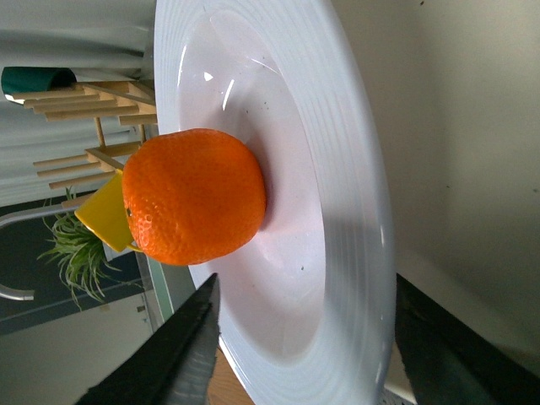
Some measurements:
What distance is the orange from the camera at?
approx. 14.1cm
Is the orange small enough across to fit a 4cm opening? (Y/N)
N
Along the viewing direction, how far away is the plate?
approx. 7.6cm
